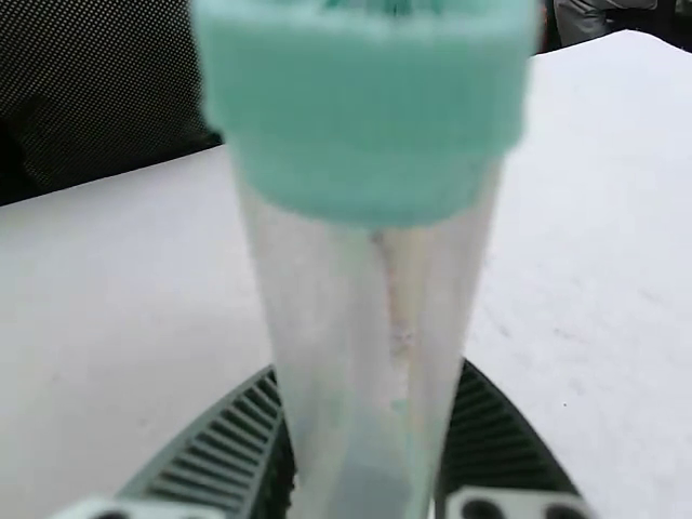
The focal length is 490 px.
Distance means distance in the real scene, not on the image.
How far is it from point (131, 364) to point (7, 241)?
18.5 centimetres

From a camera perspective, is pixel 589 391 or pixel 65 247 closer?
pixel 589 391

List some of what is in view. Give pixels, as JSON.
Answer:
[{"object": "pouch", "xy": [374, 357]}]

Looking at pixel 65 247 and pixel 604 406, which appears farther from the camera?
pixel 65 247

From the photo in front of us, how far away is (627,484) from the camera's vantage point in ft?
0.682

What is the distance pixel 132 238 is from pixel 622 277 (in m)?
0.329

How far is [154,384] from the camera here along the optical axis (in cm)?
26.7

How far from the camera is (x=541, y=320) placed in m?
0.272

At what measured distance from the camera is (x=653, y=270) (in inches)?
11.41

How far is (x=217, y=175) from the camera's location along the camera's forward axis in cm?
40.7

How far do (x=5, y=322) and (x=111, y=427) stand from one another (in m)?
0.126

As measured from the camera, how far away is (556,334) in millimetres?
264

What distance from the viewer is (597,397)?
0.237m

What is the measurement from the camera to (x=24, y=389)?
27.6 cm

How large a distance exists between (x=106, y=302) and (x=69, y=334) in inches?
1.13

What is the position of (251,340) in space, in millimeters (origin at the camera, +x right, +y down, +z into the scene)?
(-56, 44, 281)

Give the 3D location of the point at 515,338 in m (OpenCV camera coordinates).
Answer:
(0.091, 0.041, 0.266)
